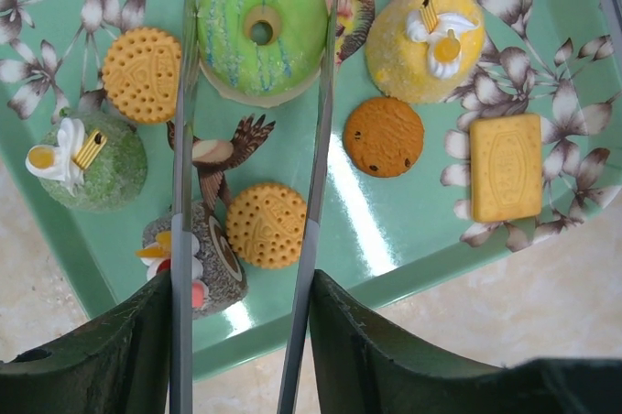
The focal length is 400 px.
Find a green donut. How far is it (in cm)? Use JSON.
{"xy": [267, 68], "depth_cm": 16.9}
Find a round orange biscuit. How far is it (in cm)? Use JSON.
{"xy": [142, 59], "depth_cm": 20.3}
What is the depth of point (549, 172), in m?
0.22
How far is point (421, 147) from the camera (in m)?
0.21
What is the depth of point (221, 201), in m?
0.23
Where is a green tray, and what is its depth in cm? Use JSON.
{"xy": [401, 240], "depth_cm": 22.8}
